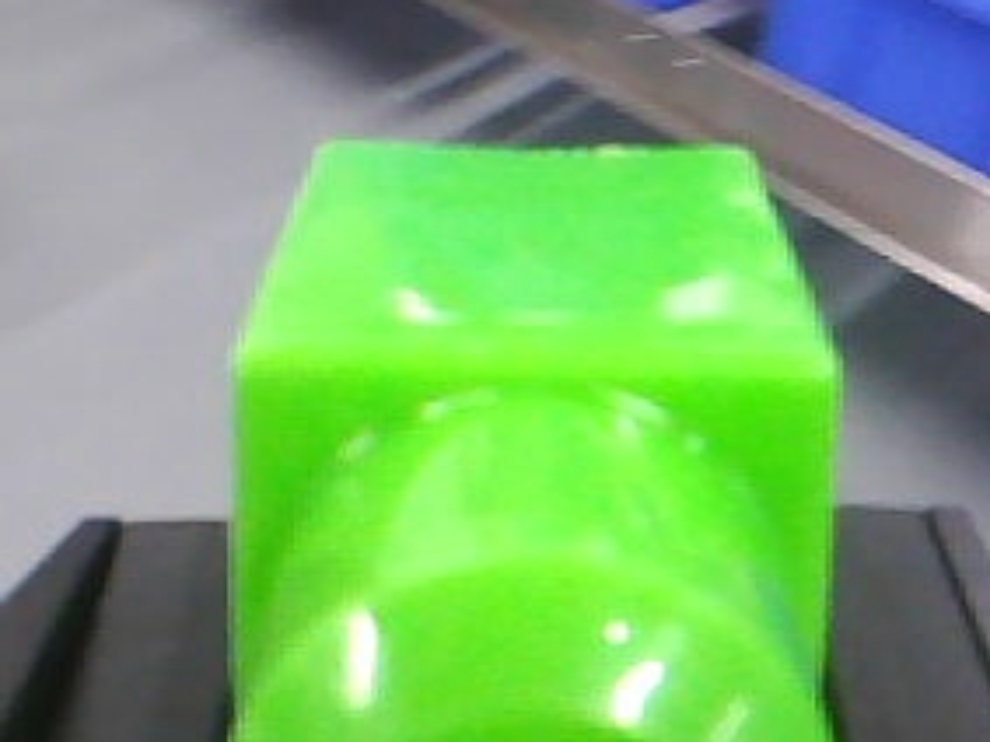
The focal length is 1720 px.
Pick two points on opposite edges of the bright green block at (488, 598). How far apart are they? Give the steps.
Physical size ≈ 3.3 cm
Edge pixels: (236, 598), (827, 598)
Size in pixels = 827 - 236 = 591 px
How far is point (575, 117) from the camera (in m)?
2.123
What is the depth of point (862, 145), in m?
1.253
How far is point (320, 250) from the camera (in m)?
0.109
